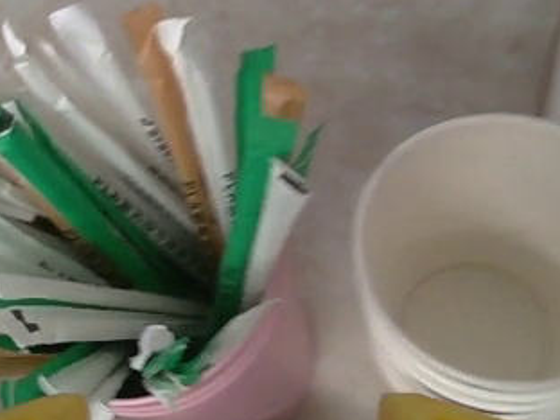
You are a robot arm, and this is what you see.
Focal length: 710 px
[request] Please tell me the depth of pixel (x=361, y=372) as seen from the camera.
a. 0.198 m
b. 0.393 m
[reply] b
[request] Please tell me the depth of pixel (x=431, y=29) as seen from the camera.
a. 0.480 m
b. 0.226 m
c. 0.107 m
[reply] a
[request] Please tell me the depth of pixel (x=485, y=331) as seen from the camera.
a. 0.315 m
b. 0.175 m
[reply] a
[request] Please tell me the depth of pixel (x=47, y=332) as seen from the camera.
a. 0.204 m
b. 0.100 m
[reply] a
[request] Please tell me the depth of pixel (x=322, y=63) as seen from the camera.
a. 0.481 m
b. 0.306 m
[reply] a
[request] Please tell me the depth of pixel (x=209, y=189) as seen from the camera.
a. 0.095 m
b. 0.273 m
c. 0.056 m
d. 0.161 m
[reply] b
